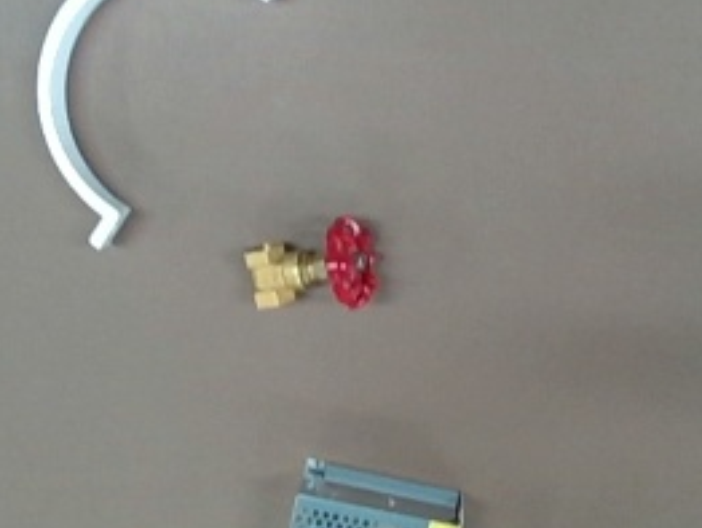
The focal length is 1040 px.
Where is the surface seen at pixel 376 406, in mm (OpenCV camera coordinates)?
(16, 86, 636)

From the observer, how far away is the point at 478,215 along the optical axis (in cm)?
60.6

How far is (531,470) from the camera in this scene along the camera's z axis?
0.635 meters

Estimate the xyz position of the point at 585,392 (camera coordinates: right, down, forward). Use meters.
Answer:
(0.142, 0.077, 0.621)

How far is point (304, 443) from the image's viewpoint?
0.645 meters

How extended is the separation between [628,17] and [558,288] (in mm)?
161

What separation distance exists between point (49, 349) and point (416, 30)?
0.295 metres

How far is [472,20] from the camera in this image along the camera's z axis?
0.583 meters

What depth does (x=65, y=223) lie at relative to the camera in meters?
0.632

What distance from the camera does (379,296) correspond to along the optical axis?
0.622 meters

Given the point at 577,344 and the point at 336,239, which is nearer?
the point at 336,239

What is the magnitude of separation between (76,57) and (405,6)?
0.635 feet

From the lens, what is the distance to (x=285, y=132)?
607 millimetres

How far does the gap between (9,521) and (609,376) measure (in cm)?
38.9

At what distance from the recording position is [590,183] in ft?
1.955

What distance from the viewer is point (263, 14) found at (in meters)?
0.594

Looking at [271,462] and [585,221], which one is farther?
[271,462]

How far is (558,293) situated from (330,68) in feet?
0.615

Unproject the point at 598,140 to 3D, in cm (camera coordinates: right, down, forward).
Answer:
(14.3, -7.1, 59.0)

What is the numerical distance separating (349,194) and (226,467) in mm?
189

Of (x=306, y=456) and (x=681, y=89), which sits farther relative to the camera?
(x=306, y=456)
